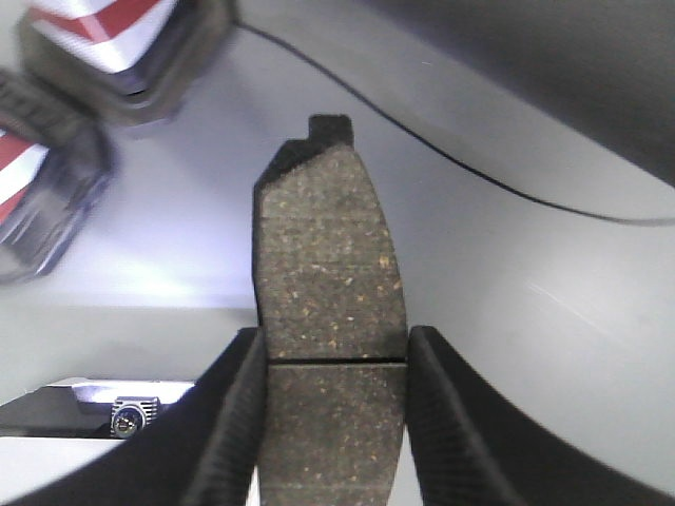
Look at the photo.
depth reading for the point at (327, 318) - 115 millimeters
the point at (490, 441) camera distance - 74 millimeters
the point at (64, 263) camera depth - 1072 millimeters
